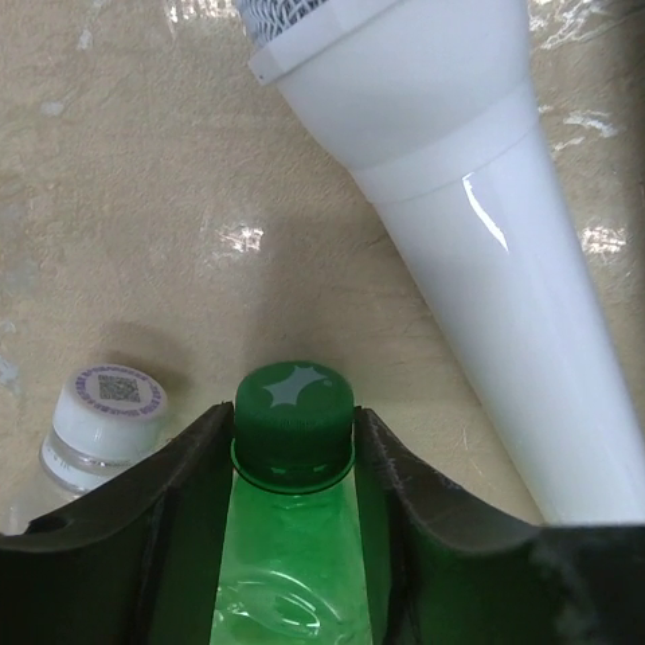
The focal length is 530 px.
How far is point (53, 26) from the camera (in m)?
0.122
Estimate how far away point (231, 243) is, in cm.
14.3
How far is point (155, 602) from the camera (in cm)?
8.0
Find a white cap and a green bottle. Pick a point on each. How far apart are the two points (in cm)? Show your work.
White cap: at (112, 406), depth ≈ 14.2 cm
Green bottle: at (293, 587), depth ≈ 14.3 cm
Gap across the image ≈ 7.0 cm
Depth gap = 14.3 - 14.2 = 0.1 cm
Total distance = √(gap across the image² + depth gap²) = √(7.0² + 0.1²) = 7.0 cm
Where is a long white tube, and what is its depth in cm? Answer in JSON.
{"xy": [413, 90], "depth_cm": 8.0}
